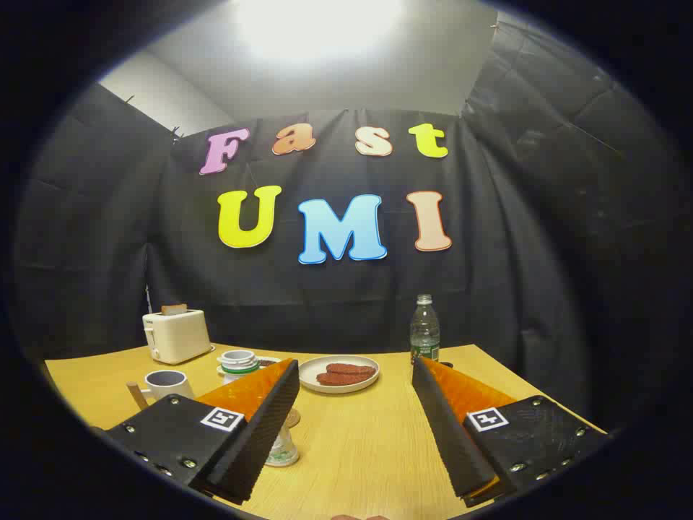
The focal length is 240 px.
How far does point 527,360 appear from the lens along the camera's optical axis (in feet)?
2.043

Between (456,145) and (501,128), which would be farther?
(456,145)

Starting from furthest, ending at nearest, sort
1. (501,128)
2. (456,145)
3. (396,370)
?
(456,145)
(501,128)
(396,370)

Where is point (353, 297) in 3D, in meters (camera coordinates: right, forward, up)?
(0.024, 0.842, -0.153)

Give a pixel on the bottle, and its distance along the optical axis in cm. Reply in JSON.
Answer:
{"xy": [424, 331], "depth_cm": 42.2}

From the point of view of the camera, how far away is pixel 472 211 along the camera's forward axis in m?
0.870

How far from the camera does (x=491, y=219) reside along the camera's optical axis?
823mm

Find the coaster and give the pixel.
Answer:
[292, 417]

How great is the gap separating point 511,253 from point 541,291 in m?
0.216

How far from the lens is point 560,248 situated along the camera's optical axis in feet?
1.923

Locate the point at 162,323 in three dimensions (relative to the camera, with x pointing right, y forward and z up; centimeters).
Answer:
(-51.0, 47.9, -19.1)

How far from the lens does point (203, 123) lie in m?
1.119

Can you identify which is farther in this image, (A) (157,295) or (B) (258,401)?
(A) (157,295)

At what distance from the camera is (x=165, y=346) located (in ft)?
1.541

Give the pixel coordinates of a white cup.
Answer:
(167, 381)

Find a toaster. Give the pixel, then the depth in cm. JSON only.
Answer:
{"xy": [176, 334], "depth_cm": 51.4}

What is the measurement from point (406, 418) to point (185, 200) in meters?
1.259

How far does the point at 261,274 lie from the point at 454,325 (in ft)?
2.544

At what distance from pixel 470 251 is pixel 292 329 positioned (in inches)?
30.53

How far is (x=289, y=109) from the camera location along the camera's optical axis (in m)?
1.077

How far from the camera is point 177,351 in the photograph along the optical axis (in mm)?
499
